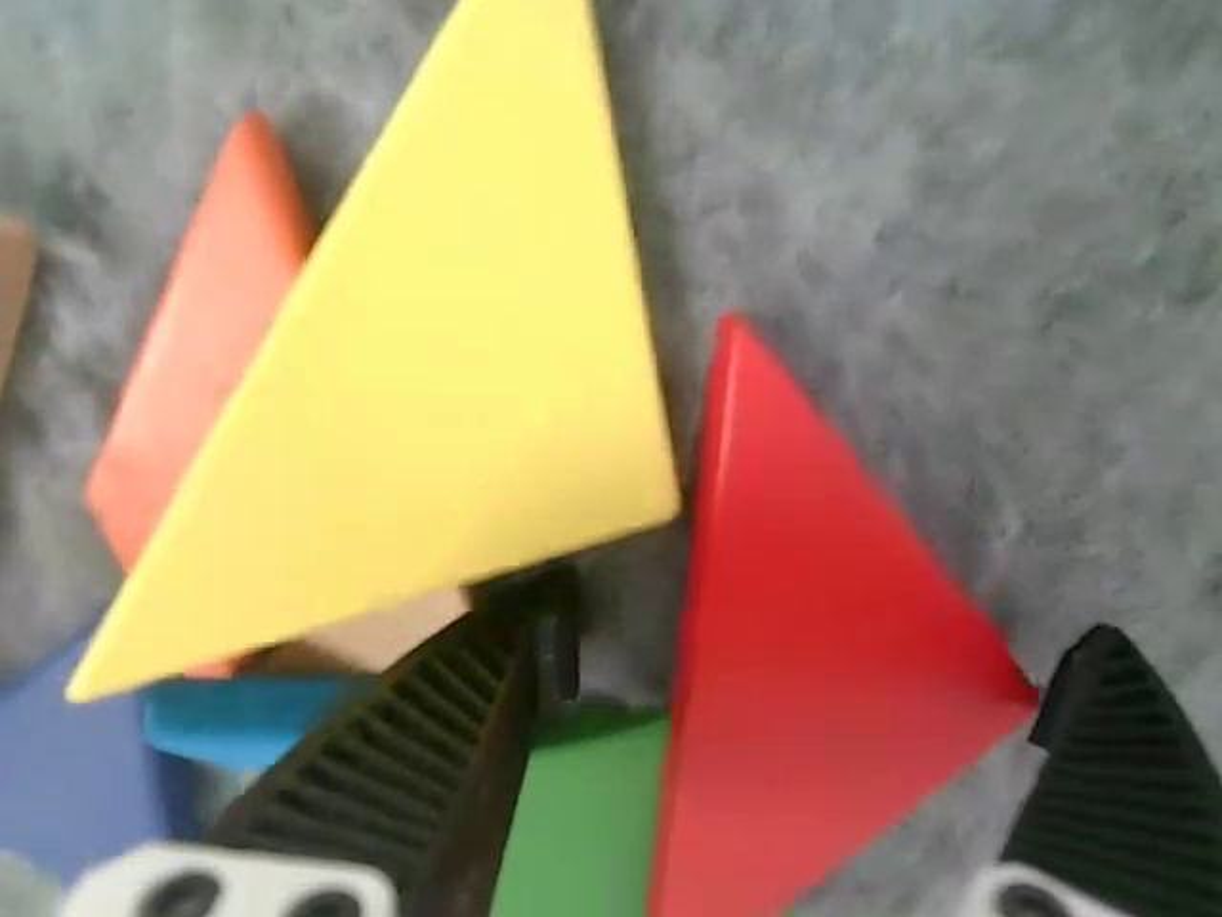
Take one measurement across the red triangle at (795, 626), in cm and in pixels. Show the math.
Physical size: about 4.3 cm
Opposite edges: (680, 614), (1007, 650)
Size in the image = sqrt((1007 - 680)^2 + (650 - 614)^2) = 329 px
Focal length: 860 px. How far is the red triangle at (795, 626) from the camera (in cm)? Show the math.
Depth = focal length * physical size / size in the image = 860 * 4.3 / 329 = 11.2 cm
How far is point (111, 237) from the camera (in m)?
0.096
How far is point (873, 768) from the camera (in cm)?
11.5
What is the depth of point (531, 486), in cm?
9.4
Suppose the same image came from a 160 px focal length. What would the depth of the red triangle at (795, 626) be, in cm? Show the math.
Depth = focal length * physical size / size in the image = 160 * 4.3 / 329 = 2.1 cm
